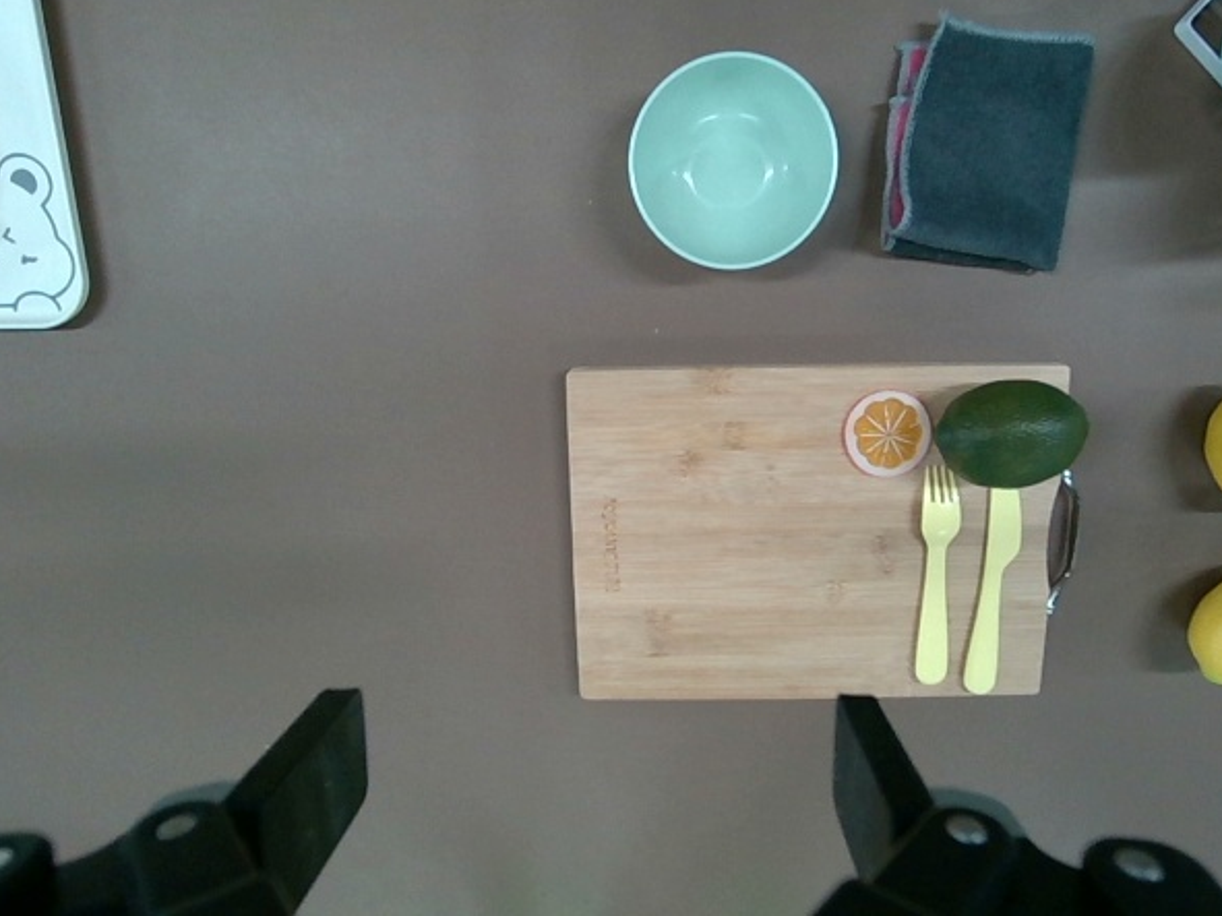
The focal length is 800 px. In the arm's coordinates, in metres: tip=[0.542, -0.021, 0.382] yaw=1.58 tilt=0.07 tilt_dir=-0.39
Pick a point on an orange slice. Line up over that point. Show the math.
Orange slice: pixel (888, 429)
Spot straight below the gripper: (654, 411)
Gap right in the picture ≈ 0.153 m
Gap up in the picture ≈ -0.012 m
Picture right, in the arm's axes = (cos(yaw), sin(yaw)) = (cos(1.58), sin(1.58)) = (-0.009, 1.000)
Picture up, in the arm's axes = (-sin(yaw), cos(yaw)) = (-1.000, -0.009)
Move = gap right × picture right + gap up × picture up = 0.153 × (-0.009, 1.000) + (-0.012) × (-1.000, -0.009) = (0.011, 0.153) m
Goal = tip + move = (0.542, -0.021) + (0.011, 0.153) = (0.553, 0.132) m
Length of the move = √(0.011² + 0.153²) = 0.153 m
Lined up before the move (within 0.02 m)? 0.153 ≥ 0.02, so no
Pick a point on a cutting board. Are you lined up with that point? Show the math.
Cutting board: pixel (749, 569)
Spot straight below the gripper: (654, 411)
Gap right in the picture ≈ 0.064 m
Gap up in the picture ≈ -0.112 m
Picture right, in the arm's axes = (cos(yaw), sin(yaw)) = (cos(1.58), sin(1.58)) = (-0.009, 1.000)
Picture up, in the arm's axes = (-sin(yaw), cos(yaw)) = (-1.000, -0.009)
Move = gap right × picture right + gap up × picture up = 0.064 × (-0.009, 1.000) + (-0.112) × (-1.000, -0.009) = (0.111, 0.065) m
Goal = tip + move = (0.542, -0.021) + (0.111, 0.065) = (0.653, 0.044) m
Length of the move = √(0.111² + 0.065²) = 0.129 m
Lined up (within 0.02 m)? 0.129 ≥ 0.02, so no
